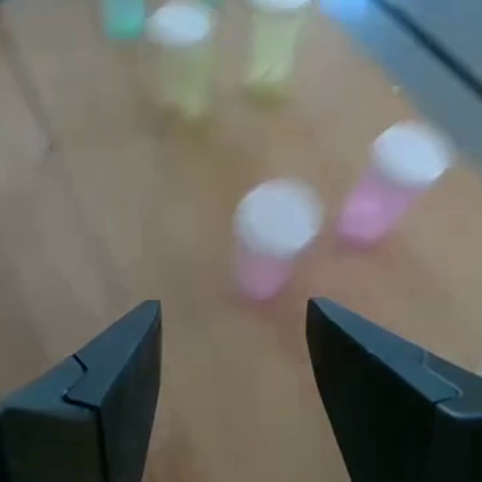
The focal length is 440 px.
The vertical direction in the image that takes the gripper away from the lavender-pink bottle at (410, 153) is down.
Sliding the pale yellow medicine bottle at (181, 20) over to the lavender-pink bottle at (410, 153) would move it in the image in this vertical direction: down.
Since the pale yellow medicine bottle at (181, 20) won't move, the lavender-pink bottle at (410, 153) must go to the left in the image to meet it.
